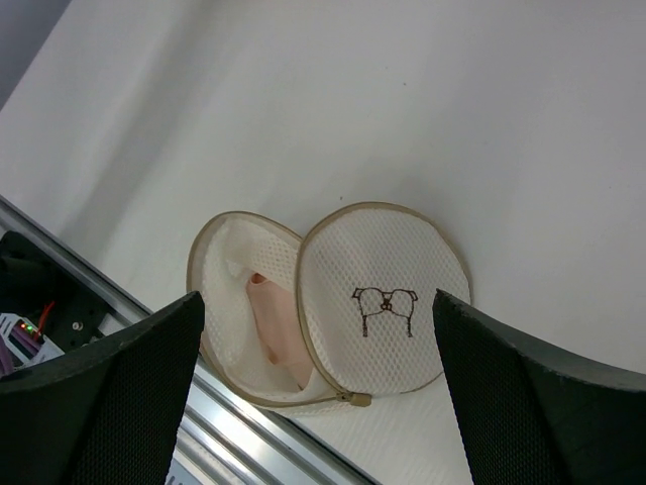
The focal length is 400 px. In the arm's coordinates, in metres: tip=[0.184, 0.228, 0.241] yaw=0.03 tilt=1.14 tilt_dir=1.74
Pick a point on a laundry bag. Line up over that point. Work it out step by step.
Laundry bag: at (383, 303)
Where the gripper would land: (382, 324)
Gap right in the image: about 0.002 m
Gap up in the image: about 0.017 m
Image right, in the arm's axes = (cos(yaw), sin(yaw)) = (cos(0.03), sin(0.03)) = (1.000, 0.030)
Image up, in the arm's axes = (-sin(yaw), cos(yaw)) = (-0.030, 1.000)
Move = gap right * image right + gap up * image up = 0.002 * (1.000, 0.030) + 0.017 * (-0.030, 1.000) = (0.001, 0.017) m
New position = tip + move = (0.184, 0.228) + (0.001, 0.017) = (0.185, 0.245) m
Distance to move = sqrt(0.001^2 + 0.017^2) = 0.017 m
Lined up before moving (within 0.02 m)? 0.017 < 0.02, so yes
